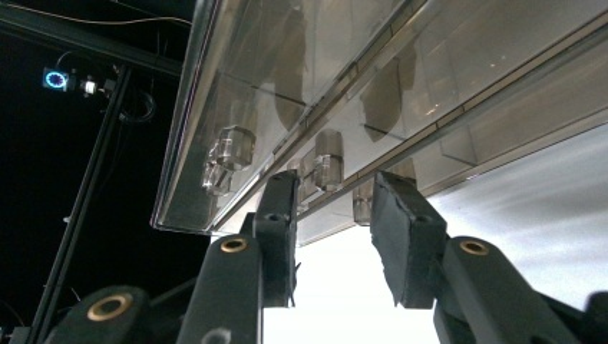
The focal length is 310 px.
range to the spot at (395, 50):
67 mm.
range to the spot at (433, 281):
72 mm.
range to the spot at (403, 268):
74 mm.
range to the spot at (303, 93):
81 mm.
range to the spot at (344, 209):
152 mm.
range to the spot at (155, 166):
1216 mm.
